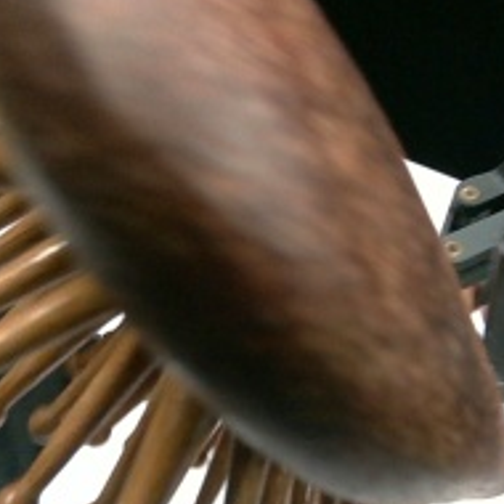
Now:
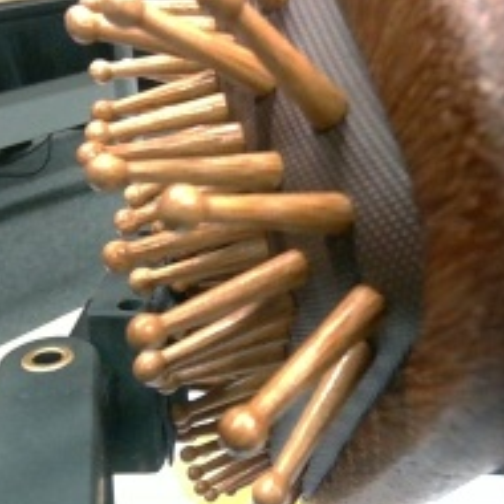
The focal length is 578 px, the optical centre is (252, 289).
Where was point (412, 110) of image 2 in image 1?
moved
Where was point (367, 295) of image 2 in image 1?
moved
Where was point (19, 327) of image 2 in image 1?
out of view
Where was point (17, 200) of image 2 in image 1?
out of view
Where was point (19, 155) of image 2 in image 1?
out of view
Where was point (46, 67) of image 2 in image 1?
out of view
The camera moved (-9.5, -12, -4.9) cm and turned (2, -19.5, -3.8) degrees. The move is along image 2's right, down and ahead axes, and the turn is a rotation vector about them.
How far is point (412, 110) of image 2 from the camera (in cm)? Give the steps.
Match in image 1: it moved, so can't triangulate
Estimated depth ~ 5.3 cm
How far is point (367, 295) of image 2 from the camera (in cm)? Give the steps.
Match in image 1: it moved, so can't triangulate
Estimated depth ~ 6.7 cm
